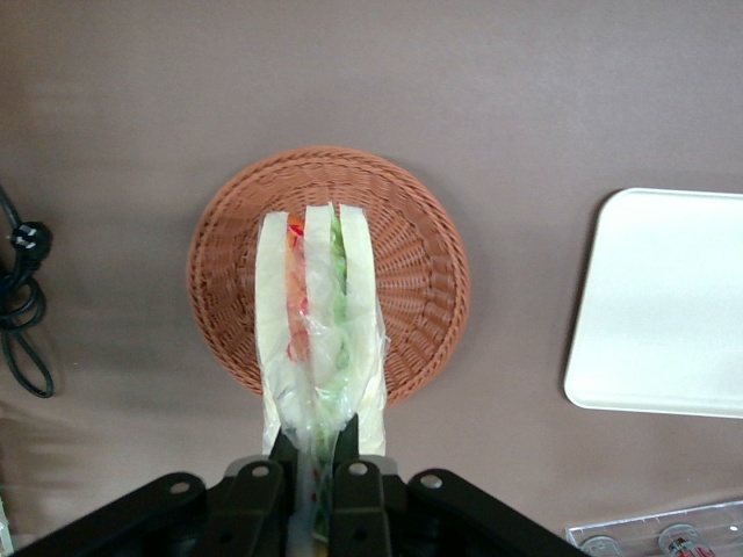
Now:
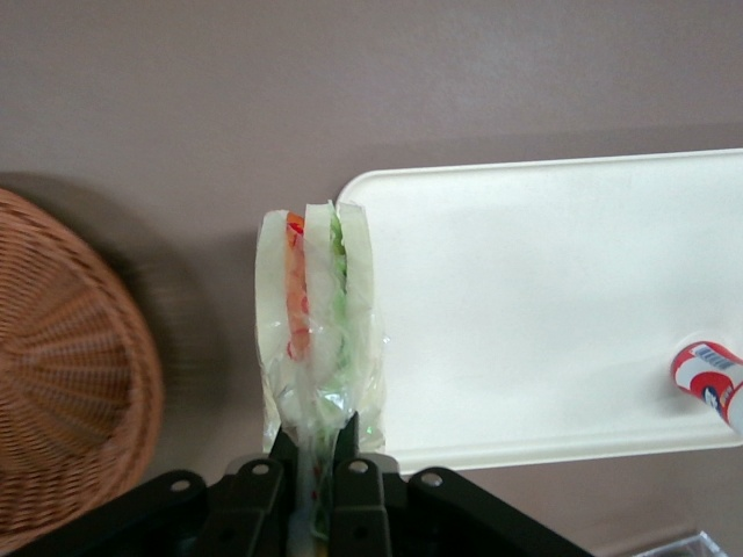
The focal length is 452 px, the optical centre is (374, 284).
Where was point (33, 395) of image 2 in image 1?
hidden
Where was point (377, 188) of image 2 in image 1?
[632, 197]
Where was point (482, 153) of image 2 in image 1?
[713, 181]
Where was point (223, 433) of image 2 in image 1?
[469, 358]
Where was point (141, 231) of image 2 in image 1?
[455, 205]
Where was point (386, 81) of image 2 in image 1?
[657, 122]
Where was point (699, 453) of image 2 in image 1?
out of view
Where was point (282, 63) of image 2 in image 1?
[588, 101]
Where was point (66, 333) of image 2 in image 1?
[389, 270]
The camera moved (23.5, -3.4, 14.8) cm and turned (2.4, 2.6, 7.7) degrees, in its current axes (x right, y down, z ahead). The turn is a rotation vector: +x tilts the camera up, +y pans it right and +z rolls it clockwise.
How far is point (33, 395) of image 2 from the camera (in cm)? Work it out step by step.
Match in image 1: hidden, so can't triangulate
Depth ~ 36.5 cm
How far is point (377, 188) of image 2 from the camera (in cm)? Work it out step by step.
Match in image 1: (632, 197)
Lens distortion: small
Corrected for the turn = (632, 197) rotated by (-2.4, -2.6, -7.7) degrees = (591, 187)
Shift in x = 591 - 377 = 214 px
Pixels from centre = 591 - 374 = 217 px
Depth = (focal length * move right - pixels from centre * move ahead) / shift = (452 * 23.5 - 217 * 14.8) / 214 = (10622 - 3211.6) / 214 = 7410.4 / 214 = 34.6 cm
